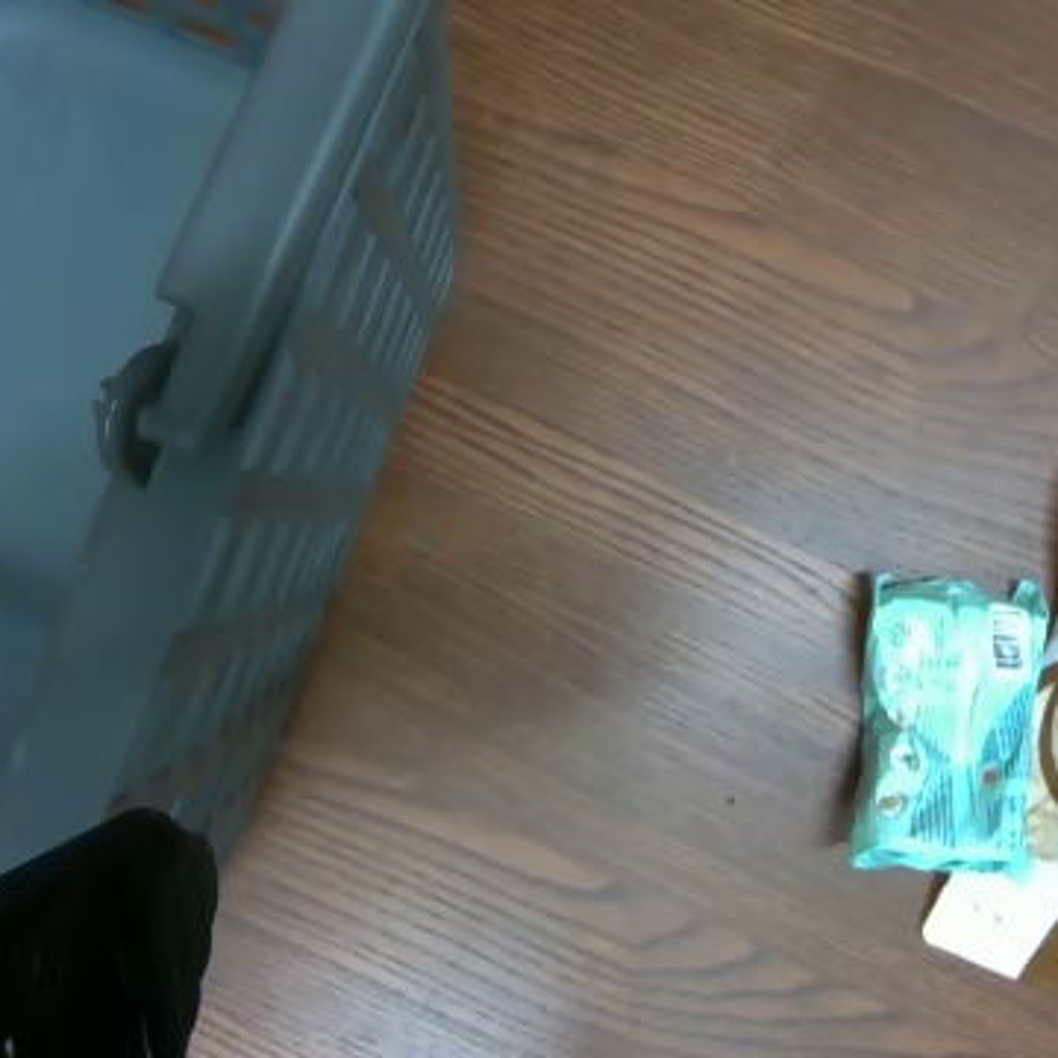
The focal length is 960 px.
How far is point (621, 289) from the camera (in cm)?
41.0
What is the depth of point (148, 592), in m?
0.16
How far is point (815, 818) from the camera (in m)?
0.41
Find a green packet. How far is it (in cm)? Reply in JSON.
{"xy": [956, 642], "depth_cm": 39.0}
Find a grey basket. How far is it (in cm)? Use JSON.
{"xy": [36, 186], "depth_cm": 38.1}
